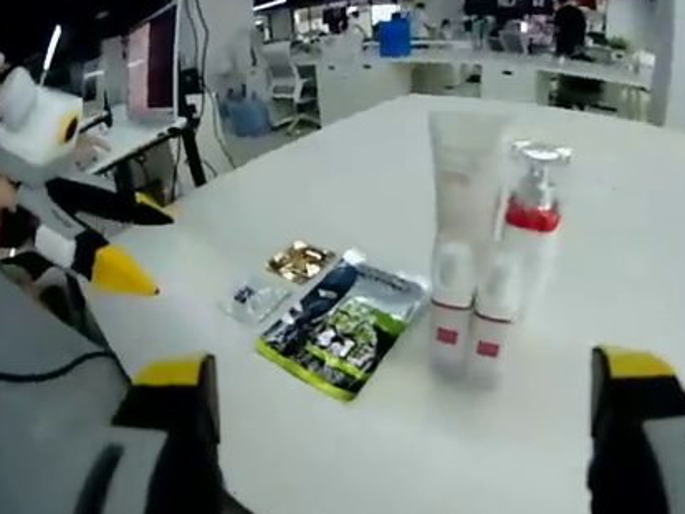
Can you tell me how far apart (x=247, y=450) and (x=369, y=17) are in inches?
233.56

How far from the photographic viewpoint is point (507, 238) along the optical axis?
0.211 meters

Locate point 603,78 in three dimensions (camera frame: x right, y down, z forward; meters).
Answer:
(1.651, -1.108, 1.533)

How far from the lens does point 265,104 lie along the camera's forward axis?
3286mm

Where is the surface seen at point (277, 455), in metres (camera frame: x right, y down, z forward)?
(-0.053, 0.147, 0.223)

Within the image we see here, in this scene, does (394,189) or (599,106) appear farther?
(599,106)

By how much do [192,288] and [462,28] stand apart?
5381mm

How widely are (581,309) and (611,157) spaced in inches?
18.71

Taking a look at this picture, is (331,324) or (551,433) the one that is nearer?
(551,433)

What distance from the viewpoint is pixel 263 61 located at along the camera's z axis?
329.5cm

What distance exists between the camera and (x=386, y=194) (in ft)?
1.717

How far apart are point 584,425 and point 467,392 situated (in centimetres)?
9.6

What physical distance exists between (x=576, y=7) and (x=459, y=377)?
4288 millimetres

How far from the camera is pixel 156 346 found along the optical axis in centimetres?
32.4

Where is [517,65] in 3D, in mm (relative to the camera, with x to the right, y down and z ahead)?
(1145, -1271, 1842)

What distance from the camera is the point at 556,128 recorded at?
0.700 meters

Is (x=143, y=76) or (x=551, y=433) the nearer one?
(x=551, y=433)

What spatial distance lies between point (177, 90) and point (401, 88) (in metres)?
2.441

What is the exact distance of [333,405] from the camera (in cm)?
25.4

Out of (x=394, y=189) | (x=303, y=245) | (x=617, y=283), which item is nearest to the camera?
(x=617, y=283)

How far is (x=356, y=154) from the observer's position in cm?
68.3

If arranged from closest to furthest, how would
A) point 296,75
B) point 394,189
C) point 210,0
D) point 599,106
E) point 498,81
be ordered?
point 394,189
point 498,81
point 599,106
point 296,75
point 210,0

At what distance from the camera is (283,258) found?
423mm
